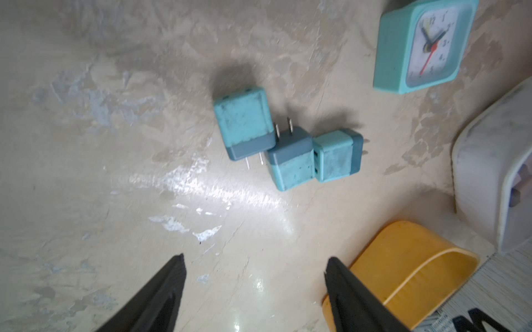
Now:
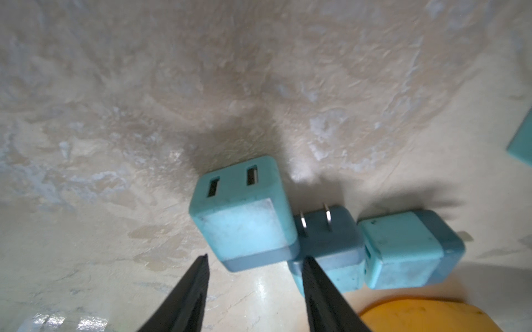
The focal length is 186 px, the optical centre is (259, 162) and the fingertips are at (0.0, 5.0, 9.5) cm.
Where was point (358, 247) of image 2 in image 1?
[308, 138]
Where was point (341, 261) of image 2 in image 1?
[300, 149]
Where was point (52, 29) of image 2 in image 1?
[141, 0]
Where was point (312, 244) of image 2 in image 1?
[281, 143]
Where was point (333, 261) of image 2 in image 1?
[293, 150]
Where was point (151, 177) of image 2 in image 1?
[179, 102]
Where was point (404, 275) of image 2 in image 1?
[337, 163]
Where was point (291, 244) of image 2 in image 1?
[271, 132]
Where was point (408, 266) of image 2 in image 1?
[337, 153]
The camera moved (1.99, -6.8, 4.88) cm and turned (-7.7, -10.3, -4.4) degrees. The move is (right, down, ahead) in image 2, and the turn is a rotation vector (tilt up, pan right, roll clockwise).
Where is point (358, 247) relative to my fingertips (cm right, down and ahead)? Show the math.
Same point in image 1: (308, 138)
Lens distortion: small
Corrected for the turn = (308, 138) rotated by (7.7, 10.3, 4.4) degrees = (351, 115)
Parallax in y = 115 - 247 = -132 px
Pixels from centre = 115 - 162 = -47 px
Depth = (focal length * move down - pixels from centre * move ahead) / parallax = (186 * (-6.8) - (-47) * 4.88) / (-132) = (-1264.8 - (-229.36)) / (-132) = -1035.44 / (-132) = 7.8 cm
Right of the camera ~ 4.2 cm
Down from the camera ~ 3.4 cm
Offset = (right, down, depth) - fingertips = (4.2, 3.4, 7.8) - (0.0, 5.0, 9.5) = (4.2, -1.6, -1.7) cm
Would closing now pinch that exact spot? no
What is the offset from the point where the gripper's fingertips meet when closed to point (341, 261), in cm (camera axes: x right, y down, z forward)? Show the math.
Same point in image 1: (300, 149)
Lens distortion: small
Corrected for the turn = (300, 149) rotated by (7.7, 10.3, 4.4) degrees = (340, 127)
Parallax in y = 127 - 261 = -134 px
Pixels from centre = 127 - 162 = -35 px
Depth = (focal length * move down - pixels from centre * move ahead) / parallax = (186 * (-6.8) - (-35) * 4.88) / (-134) = (-1264.8 - (-170.8)) / (-134) = -1094 / (-134) = 8.2 cm
Right of the camera ~ 3.6 cm
Down from the camera ~ 4.1 cm
Offset = (right, down, depth) - fingertips = (3.6, 4.1, 8.2) - (0.0, 5.0, 9.5) = (3.6, -0.9, -1.3) cm
Would closing now pinch that exact spot? maybe
